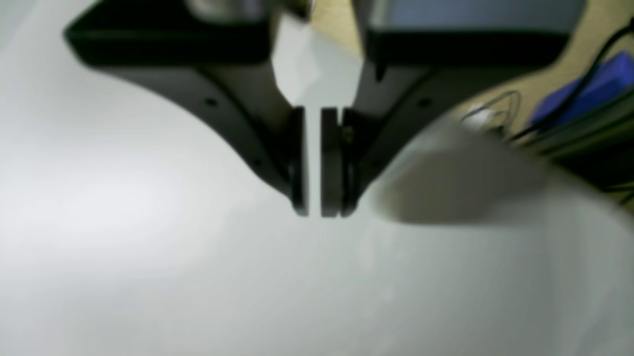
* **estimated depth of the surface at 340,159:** 9.1 cm
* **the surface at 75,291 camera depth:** 15.7 cm
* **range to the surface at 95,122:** 18.1 cm
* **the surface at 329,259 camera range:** 15.3 cm
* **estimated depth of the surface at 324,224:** 15.7 cm
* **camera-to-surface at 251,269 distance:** 15.4 cm
